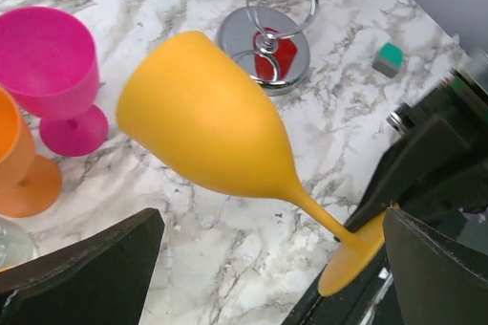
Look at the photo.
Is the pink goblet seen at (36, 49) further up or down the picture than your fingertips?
up
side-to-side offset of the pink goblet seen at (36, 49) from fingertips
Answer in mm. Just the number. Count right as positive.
-226
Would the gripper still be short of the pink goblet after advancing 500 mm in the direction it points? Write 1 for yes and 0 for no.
0
